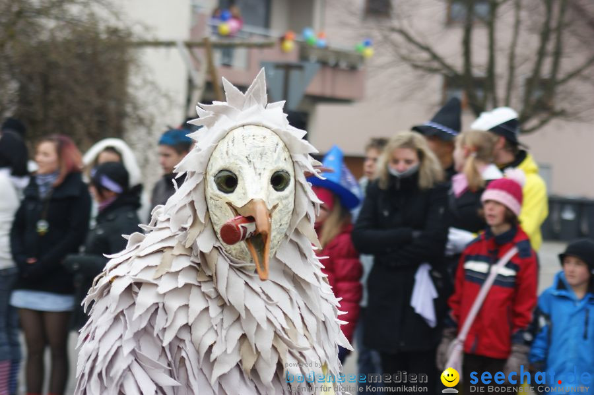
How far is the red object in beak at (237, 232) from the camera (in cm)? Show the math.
Opposite edges: (221, 238), (254, 220)
Physical size ≈ 10.5 cm
Apparent size = sqrt((254 - 221)^2 + (238 - 220)^2) = 38 px
Focal length ≈ 1740 px
Depth = focal length * physical size / apparent size = 1740 * 10.5 / 38 = 480.8 cm
